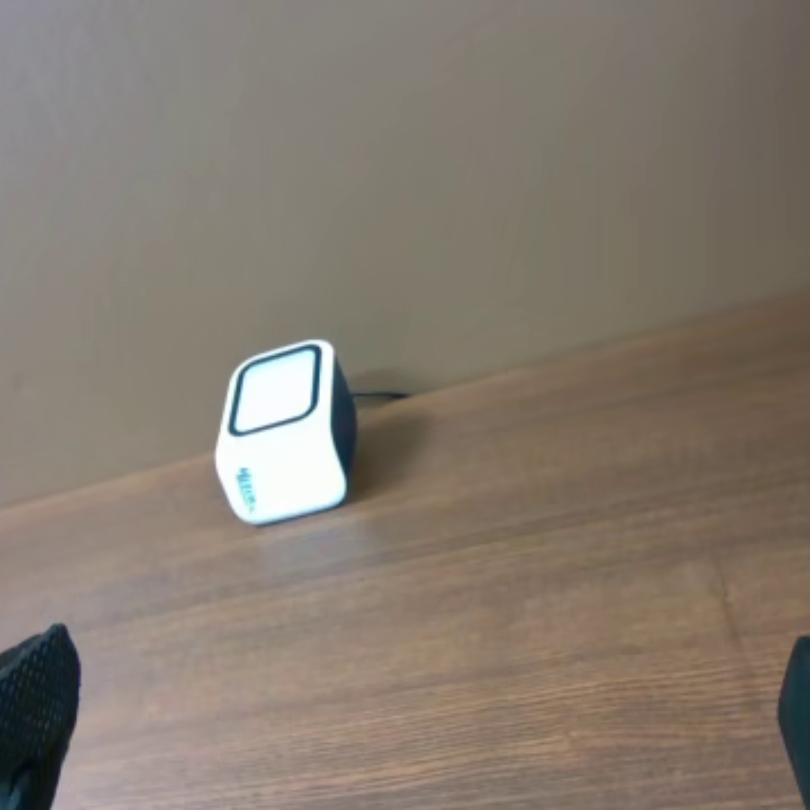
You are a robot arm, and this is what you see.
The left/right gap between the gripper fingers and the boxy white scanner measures 10.2 cm to the left.
